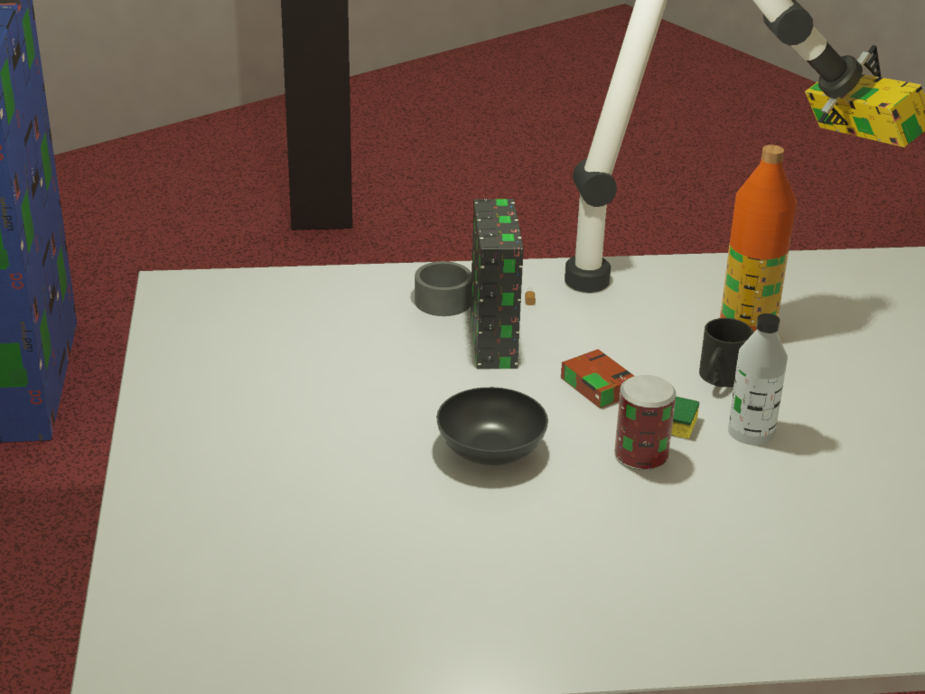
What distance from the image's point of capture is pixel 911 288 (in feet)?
7.955

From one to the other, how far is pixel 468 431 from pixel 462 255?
1.851 m

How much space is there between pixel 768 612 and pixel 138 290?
114.1cm

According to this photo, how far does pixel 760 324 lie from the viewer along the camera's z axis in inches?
77.62

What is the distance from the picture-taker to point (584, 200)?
7.548 feet

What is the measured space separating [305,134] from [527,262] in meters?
1.492

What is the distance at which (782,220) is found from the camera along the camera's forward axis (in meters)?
2.147

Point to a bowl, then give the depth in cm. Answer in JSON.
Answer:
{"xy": [491, 425], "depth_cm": 206.2}

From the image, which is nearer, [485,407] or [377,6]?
[485,407]

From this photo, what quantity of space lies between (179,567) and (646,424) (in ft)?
2.057

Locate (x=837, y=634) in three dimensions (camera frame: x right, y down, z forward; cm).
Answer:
(43.9, 33.7, 173.4)

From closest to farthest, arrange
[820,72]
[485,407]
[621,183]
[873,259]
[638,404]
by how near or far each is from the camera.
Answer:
1. [638,404]
2. [485,407]
3. [820,72]
4. [873,259]
5. [621,183]

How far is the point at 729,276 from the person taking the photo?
7.302 ft

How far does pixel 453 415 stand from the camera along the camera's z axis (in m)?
2.045

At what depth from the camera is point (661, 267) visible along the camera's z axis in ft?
8.096

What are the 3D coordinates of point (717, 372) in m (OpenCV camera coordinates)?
(0.372, 0.037, 2.158)

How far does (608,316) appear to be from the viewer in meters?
2.329

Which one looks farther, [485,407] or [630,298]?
[630,298]
